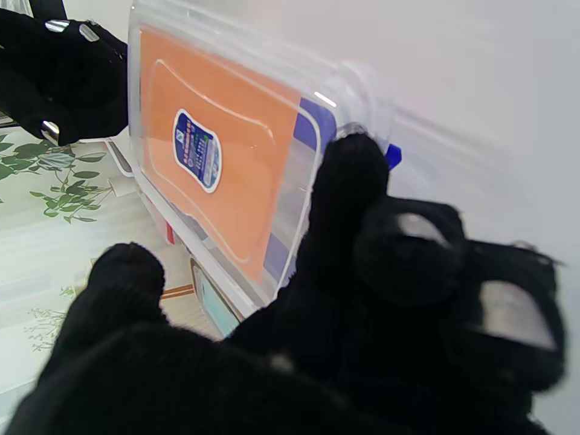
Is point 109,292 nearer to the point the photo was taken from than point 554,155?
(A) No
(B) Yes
(B) Yes
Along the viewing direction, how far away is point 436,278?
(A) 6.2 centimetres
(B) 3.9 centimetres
(A) 6.2 centimetres
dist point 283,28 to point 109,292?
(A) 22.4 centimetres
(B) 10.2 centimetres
(A) 22.4 centimetres
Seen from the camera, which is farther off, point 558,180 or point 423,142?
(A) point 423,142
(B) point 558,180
(A) point 423,142
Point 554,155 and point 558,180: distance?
1.1 centimetres
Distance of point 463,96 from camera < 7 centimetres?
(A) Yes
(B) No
(B) No
